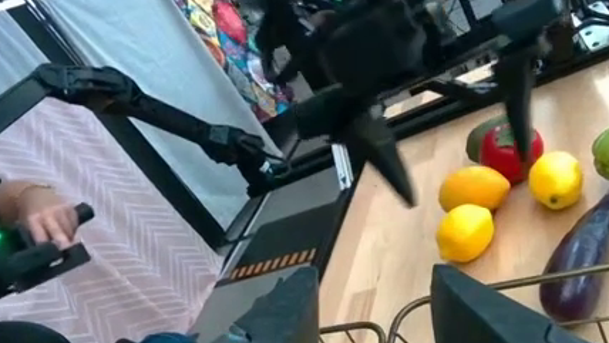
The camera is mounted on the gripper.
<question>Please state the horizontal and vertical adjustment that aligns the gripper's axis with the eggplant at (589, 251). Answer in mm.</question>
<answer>188 to the right / 94 down</answer>
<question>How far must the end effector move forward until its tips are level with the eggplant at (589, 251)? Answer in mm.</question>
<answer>222</answer>
